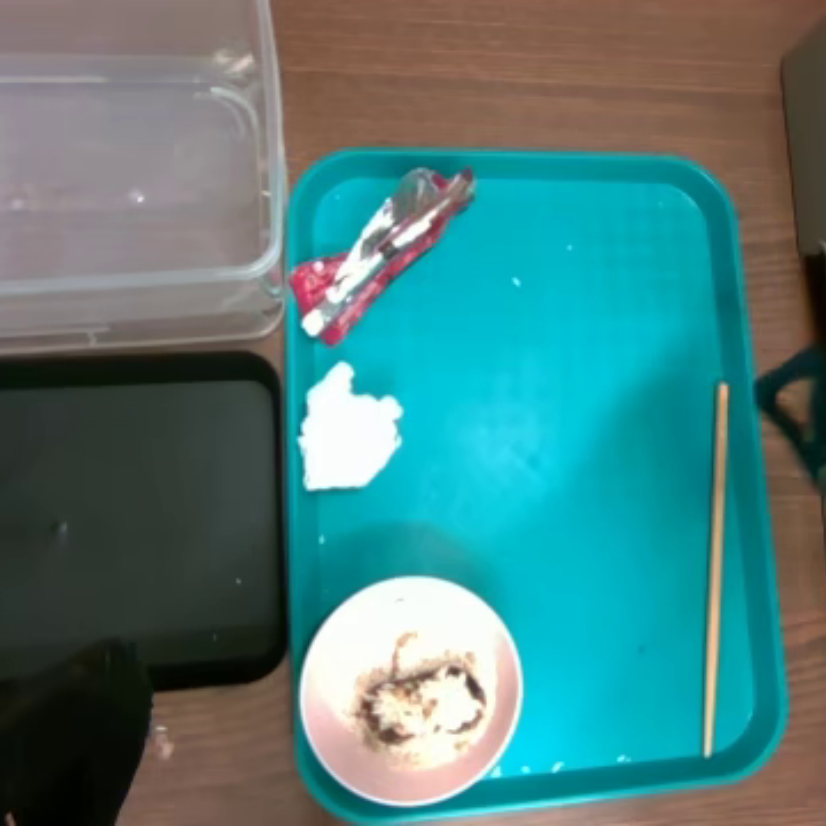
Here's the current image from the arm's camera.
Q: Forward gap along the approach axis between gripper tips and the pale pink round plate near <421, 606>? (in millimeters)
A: 270 mm more.
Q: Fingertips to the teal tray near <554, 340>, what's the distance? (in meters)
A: 0.413 m in a straight line.
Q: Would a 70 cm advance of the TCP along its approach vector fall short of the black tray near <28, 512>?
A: No
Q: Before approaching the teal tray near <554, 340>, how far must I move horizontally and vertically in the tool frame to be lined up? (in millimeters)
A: To center the teal tray near <554, 340> on the tool axis, the gripper moves 31 mm to the right and 102 mm down.
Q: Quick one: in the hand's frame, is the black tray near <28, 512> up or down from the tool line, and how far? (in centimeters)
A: The gripper's vertical error to the black tray near <28, 512>, expressed in its own frame, is 16.8 cm down.
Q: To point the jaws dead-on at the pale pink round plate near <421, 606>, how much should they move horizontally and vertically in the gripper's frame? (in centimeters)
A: It's 5.0 cm to the left and 21.9 cm down.
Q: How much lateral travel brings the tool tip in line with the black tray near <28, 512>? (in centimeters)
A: Looks like 27.8 cm to the left.
